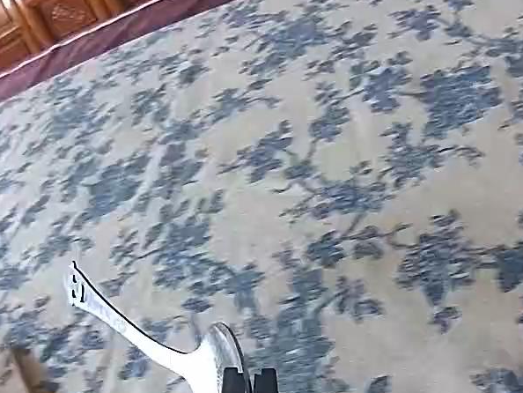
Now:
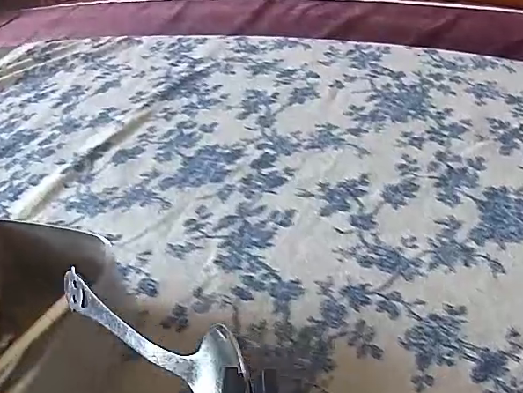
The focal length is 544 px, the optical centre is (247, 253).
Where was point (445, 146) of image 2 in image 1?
[85, 144]
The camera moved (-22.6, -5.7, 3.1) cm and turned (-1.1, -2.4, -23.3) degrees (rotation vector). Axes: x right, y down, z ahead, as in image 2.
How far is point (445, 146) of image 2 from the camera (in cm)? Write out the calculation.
Same point in image 1: (85, 144)
Lens distortion: too large to triangulate
Depth ≈ 40.4 cm
